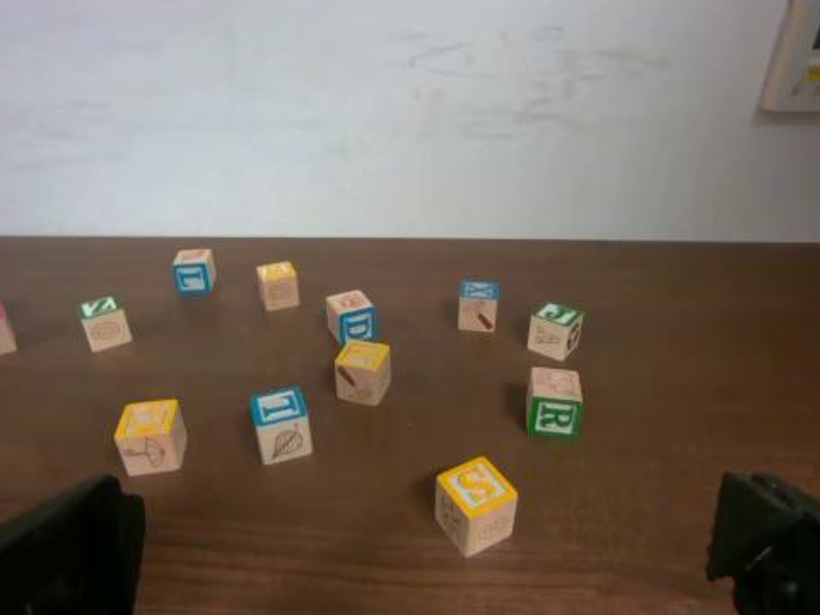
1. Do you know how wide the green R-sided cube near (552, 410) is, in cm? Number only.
3.1
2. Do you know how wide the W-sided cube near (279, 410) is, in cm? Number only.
2.8
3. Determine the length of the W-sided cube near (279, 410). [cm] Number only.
4.1
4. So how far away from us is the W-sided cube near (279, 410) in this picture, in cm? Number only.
32.1
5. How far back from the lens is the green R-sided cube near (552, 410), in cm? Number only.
33.7
